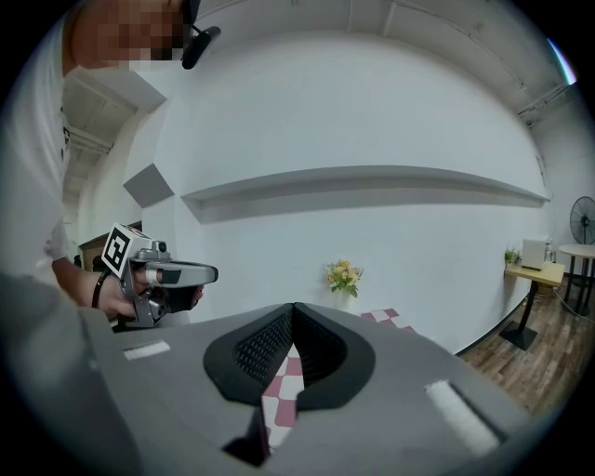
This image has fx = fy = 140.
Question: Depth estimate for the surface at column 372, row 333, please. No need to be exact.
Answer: Around 0.06 metres.

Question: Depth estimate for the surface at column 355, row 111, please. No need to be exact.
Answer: Around 0.52 metres.

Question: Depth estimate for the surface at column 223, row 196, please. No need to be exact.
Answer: Around 0.76 metres.

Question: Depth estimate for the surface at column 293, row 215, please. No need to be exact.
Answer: Around 0.72 metres.

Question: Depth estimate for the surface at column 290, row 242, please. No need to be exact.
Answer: Around 0.72 metres.

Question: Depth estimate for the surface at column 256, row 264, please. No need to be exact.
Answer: Around 0.75 metres.

